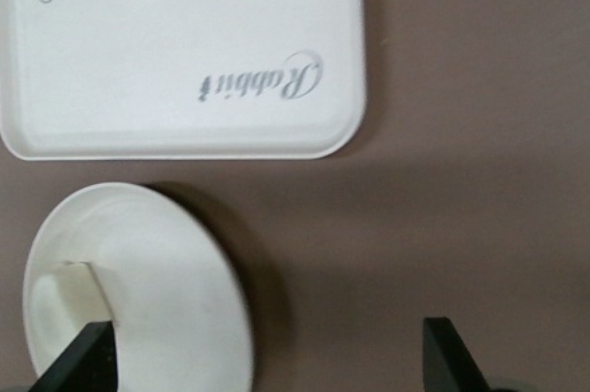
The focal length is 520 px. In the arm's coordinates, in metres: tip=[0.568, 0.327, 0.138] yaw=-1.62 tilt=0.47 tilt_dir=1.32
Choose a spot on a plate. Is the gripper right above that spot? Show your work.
Plate: pixel (187, 344)
Going straight down, the gripper lands at: (395, 239)
Offset right in the image ≈ -0.140 m
Offset up in the image ≈ -0.081 m
Image right, in the arm's axes = (cos(yaw), sin(yaw)) = (cos(-1.62), sin(-1.62)) = (-0.049, -0.999)
Image up, in the arm's axes = (-sin(yaw), cos(yaw)) = (0.999, -0.049)
Move = offset right · image right + offset up · image up = -0.140 · (-0.049, -0.999) + (-0.081) · (0.999, -0.049) = (-0.074, 0.144) m
Target = tip + move = (0.568, 0.327) + (-0.074, 0.144) = (0.494, 0.471) m
Length of the move = √((-0.074)² + 0.144²) = 0.162 m
Lined up (within 0.02 m)? 0.162 ≥ 0.02, so no
